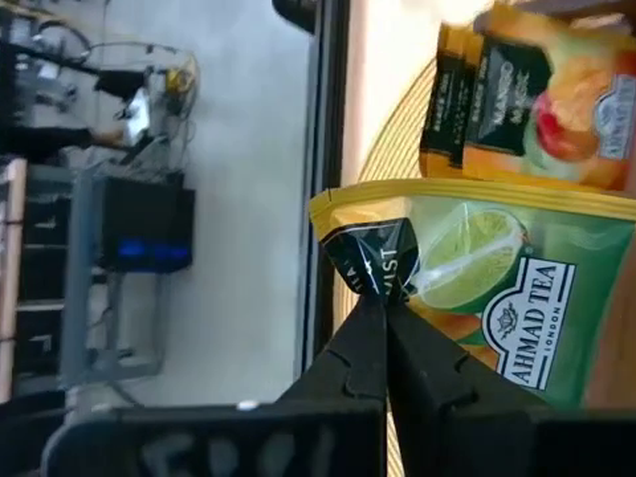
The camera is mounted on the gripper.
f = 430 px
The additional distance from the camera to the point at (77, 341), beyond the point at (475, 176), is 2.22 metres.
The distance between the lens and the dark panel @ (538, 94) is 0.15 metres.
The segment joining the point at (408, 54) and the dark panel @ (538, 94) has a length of 0.15 metres.
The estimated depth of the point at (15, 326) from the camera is 2.25 metres.
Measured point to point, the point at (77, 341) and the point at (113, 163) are 1.06 metres apart.
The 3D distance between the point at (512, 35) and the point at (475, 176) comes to 0.05 metres.
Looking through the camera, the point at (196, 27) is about 2.62 metres away.
